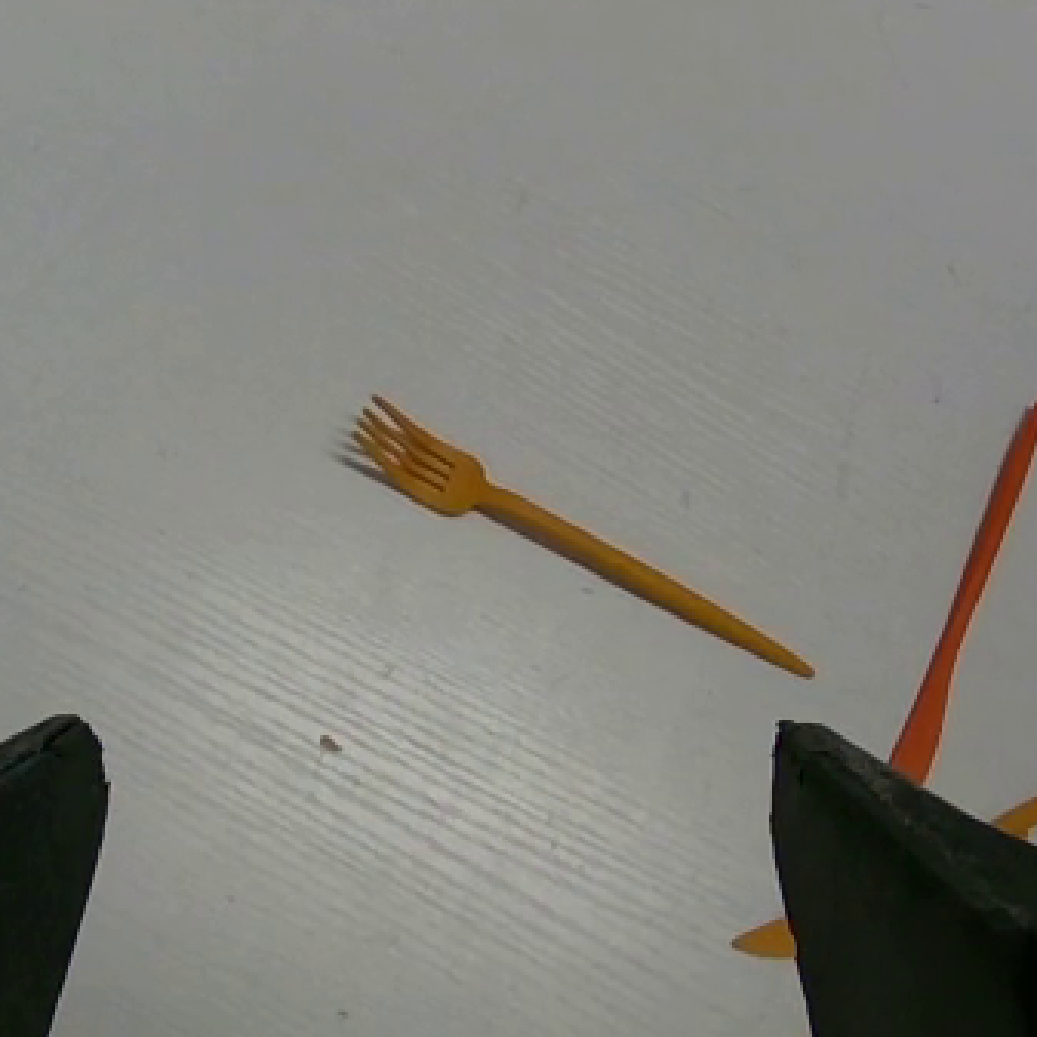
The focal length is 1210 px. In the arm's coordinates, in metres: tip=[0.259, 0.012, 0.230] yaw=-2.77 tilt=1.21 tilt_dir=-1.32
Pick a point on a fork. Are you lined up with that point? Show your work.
Fork: pixel (426, 469)
Going straight down, the gripper lands at: (242, 892)
Gap right in the picture: about 0.052 m
Gap up in the picture: about 0.138 m
Picture right, in the arm's axes = (cos(yaw), sin(yaw)) = (cos(-2.77), sin(-2.77)) = (-0.932, -0.363)
Picture up, in the arm's axes = (-sin(yaw), cos(yaw)) = (0.363, -0.932)
Move = gap right * picture right + gap up * picture up = 0.052 * (-0.932, -0.363) + 0.138 * (0.363, -0.932) = (0.002, -0.147) m
New position = tip + move = (0.259, 0.012) + (0.002, -0.147) = (0.261, -0.135) m
Length of the move = sqrt(0.002^2 + (-0.147)^2) = 0.147 m
Lined up (within 0.02 m)? 0.147 >= 0.02, so no
